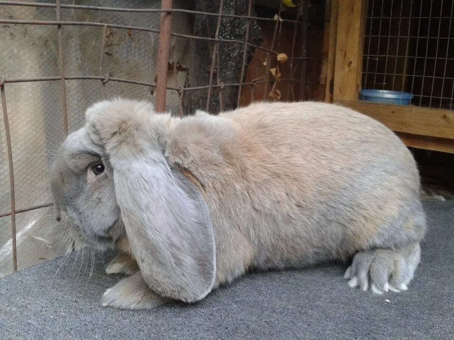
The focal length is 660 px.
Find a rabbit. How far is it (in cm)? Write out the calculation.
Position in the image: (238, 196)
Opposite edges: (53, 190), (421, 204)
Size in pixels = sqrt((421 - 53)**2 + (204 - 190)**2) = 368 px
Actual size ~ 45.2 cm
Distance = focal length * actual size / size in pixels = 660 * 45.2 / 368 = 81.1 cm
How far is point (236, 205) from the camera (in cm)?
79.9
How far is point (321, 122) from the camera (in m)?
0.86
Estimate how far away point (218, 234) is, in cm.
79.3
